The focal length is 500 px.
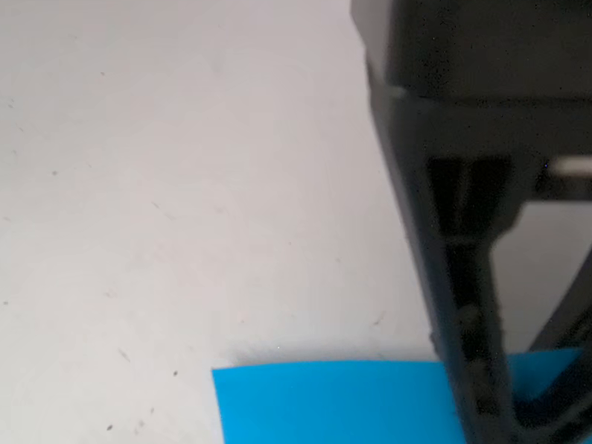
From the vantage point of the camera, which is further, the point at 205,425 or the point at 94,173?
the point at 94,173

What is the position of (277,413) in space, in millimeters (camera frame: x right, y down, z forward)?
(-4, 42, 113)

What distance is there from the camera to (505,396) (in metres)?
0.088

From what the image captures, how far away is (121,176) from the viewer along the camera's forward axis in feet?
0.473

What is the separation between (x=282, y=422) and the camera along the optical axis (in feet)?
0.368

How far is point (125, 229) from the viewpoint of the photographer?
0.136 meters

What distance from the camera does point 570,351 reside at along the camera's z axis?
10.8 centimetres

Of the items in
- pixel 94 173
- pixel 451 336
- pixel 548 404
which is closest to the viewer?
pixel 451 336

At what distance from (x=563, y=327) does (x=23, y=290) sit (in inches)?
5.15

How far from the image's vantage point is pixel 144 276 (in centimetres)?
12.9

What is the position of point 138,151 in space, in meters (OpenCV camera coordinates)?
(-0.047, -0.019, 0.148)

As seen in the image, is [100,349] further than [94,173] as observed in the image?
No

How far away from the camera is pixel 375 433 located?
112 millimetres

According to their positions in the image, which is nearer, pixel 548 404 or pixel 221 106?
pixel 548 404

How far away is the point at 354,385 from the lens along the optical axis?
11.7 cm

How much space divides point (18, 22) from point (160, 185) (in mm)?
84

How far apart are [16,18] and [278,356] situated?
14.3 centimetres

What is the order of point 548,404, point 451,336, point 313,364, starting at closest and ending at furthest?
point 451,336, point 548,404, point 313,364

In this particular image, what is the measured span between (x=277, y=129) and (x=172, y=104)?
34mm

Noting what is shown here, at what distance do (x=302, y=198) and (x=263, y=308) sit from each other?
0.104ft

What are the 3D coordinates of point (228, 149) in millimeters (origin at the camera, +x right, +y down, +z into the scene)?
(-20, -19, 149)

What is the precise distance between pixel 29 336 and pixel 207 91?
8.5cm

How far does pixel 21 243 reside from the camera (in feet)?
0.438
